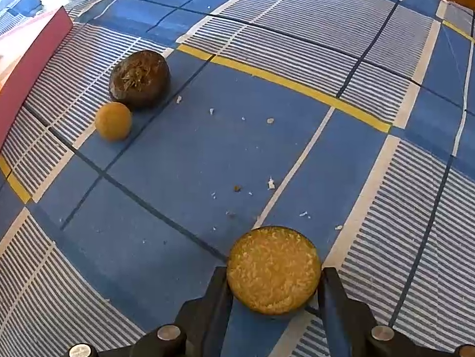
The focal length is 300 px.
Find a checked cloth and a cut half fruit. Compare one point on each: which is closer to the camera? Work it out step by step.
Checked cloth: at (428, 97), depth ~ 17.2 cm
Cut half fruit: at (274, 269), depth ~ 10.6 cm
Depths: 10.6 < 17.2
Closer: cut half fruit
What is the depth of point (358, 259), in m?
0.132
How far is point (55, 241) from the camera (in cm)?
13.6
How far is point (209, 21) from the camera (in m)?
0.213
